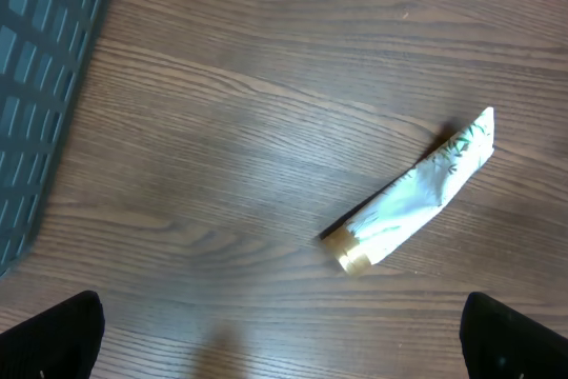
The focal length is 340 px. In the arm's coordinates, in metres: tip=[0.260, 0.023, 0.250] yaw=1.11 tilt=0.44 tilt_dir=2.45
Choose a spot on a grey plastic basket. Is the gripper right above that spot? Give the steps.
Grey plastic basket: at (17, 43)
Where the gripper would land: (248, 217)
Offset right in the image: about -0.143 m
Offset up in the image: about 0.118 m
Image right, in the arm's axes = (cos(yaw), sin(yaw)) = (cos(1.11), sin(1.11)) = (0.445, 0.896)
Image up, in the arm's axes = (-sin(yaw), cos(yaw)) = (-0.896, 0.445)
Move = offset right * image right + offset up * image up = -0.143 * (0.445, 0.896) + 0.118 * (-0.896, 0.445) = (-0.169, -0.076) m
New position = tip + move = (0.260, 0.023) + (-0.169, -0.076) = (0.091, -0.053) m
Length of the move = sqrt((-0.169)^2 + (-0.076)^2) = 0.185 m
Lined up (within 0.02 m)? 0.185 >= 0.02, so no
